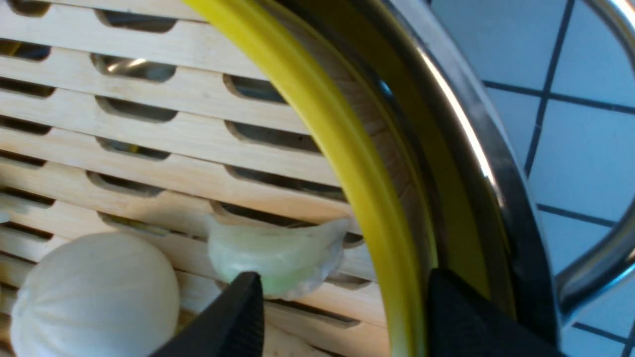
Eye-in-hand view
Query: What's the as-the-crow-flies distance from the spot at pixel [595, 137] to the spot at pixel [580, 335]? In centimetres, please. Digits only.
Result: 6.9
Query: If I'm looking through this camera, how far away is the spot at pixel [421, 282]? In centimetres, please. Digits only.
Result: 9.6
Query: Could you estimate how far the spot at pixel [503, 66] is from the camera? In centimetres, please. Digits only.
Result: 15.7
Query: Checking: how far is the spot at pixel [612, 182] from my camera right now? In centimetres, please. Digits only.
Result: 15.1
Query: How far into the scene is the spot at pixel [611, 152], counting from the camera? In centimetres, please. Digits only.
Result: 15.1
